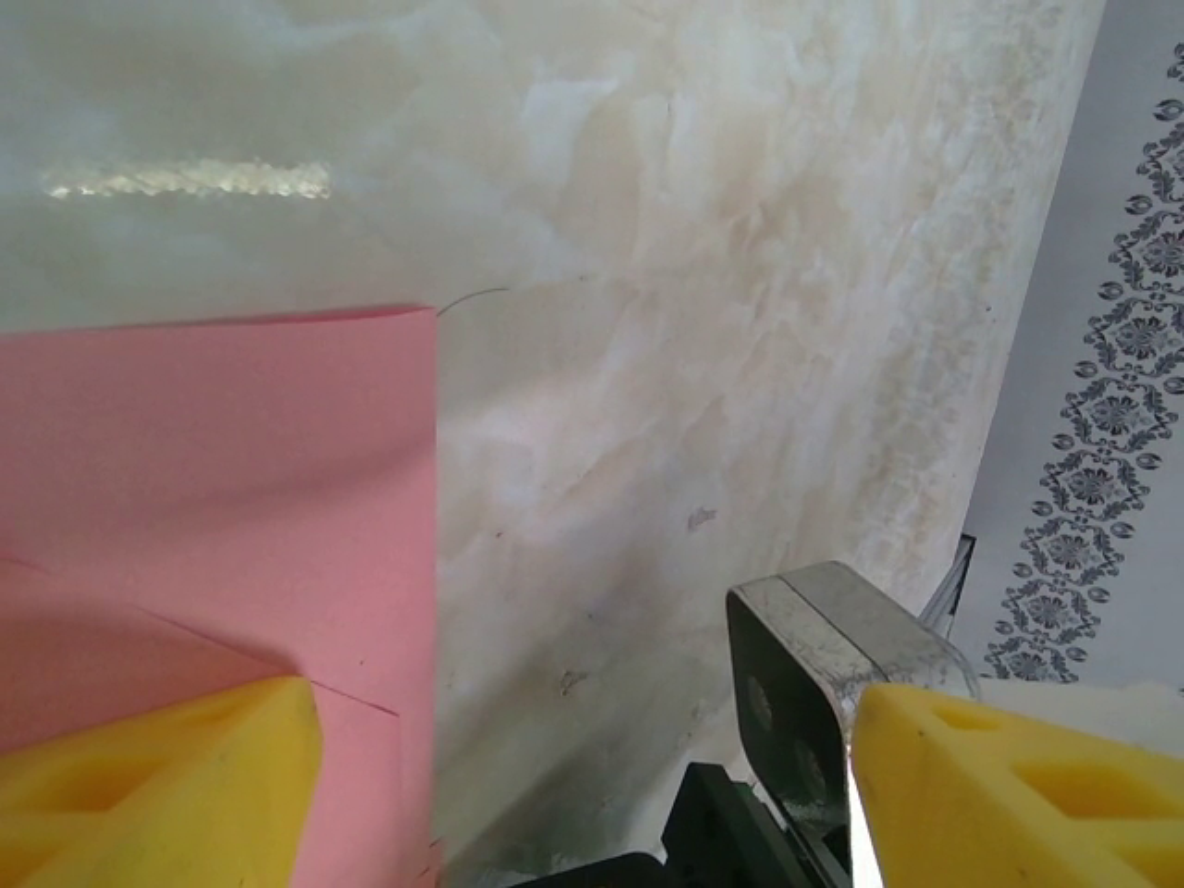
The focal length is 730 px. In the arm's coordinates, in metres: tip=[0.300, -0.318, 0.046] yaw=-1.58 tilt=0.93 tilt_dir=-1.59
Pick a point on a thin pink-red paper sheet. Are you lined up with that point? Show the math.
Thin pink-red paper sheet: pixel (219, 485)
Spot straight below the gripper: (416, 617)
Offset right in the image ≈ -0.023 m
Offset up in the image ≈ 0.033 m
Image right, in the arm's axes = (cos(yaw), sin(yaw)) = (cos(-1.58), sin(-1.58)) = (-0.009, -1.000)
Image up, in the arm's axes = (-sin(yaw), cos(yaw)) = (1.000, -0.009)
Move = offset right × image right + offset up × image up = -0.023 × (-0.009, -1.000) + 0.033 × (1.000, -0.009) = (0.033, 0.023) m
New position = tip + move = (0.300, -0.318) + (0.033, 0.023) = (0.333, -0.295) m
Length of the move = √(0.033² + 0.023²) = 0.040 m
Lined up (within 0.02 m)? 0.040 ≥ 0.02, so no
